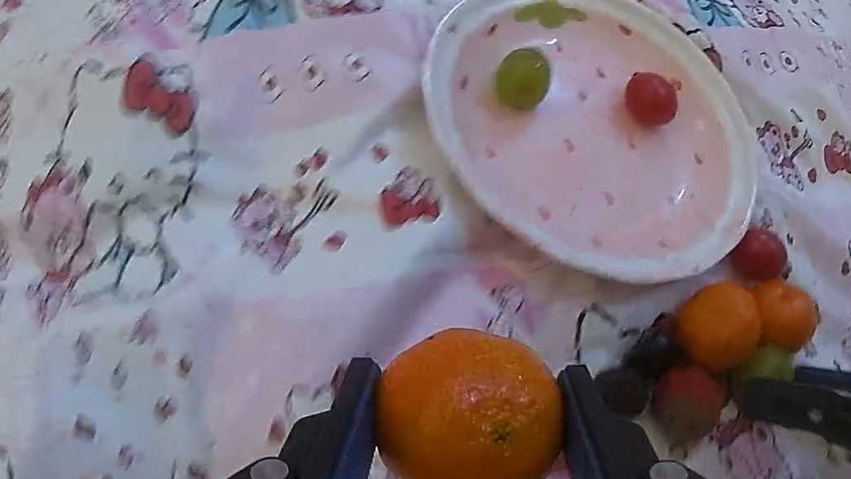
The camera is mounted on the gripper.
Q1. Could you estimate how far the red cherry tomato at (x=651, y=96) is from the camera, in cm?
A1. Approximately 27.6 cm

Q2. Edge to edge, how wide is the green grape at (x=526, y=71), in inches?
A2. Approximately 1.1 in

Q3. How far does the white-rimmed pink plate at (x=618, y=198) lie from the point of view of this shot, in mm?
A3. Approximately 267 mm

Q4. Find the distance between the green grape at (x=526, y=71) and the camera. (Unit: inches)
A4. Approximately 10.0 in

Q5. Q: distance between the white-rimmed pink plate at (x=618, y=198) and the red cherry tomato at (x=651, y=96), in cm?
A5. Approximately 6.6 cm

